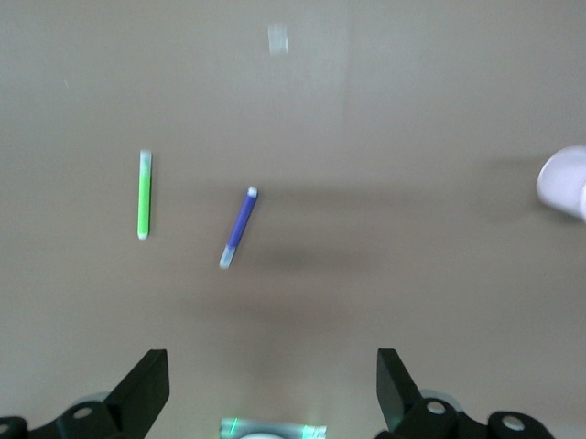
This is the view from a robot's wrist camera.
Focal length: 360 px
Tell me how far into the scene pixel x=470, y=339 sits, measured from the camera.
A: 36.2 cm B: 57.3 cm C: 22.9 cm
B
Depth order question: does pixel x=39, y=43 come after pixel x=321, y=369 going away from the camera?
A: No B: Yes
A
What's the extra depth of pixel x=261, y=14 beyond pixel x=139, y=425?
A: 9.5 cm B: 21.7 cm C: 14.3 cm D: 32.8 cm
D
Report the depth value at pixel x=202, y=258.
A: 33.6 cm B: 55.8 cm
B
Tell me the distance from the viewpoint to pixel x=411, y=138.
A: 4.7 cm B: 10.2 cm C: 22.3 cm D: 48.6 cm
D
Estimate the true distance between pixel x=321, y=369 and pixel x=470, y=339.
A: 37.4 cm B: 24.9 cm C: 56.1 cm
B
